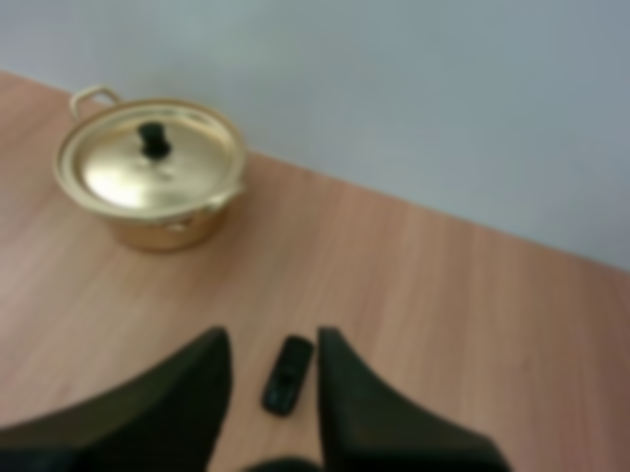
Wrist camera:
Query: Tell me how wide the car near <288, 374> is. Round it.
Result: 3 centimetres
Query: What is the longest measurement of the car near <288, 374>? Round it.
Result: 7 centimetres
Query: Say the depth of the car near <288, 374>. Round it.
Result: 31 centimetres
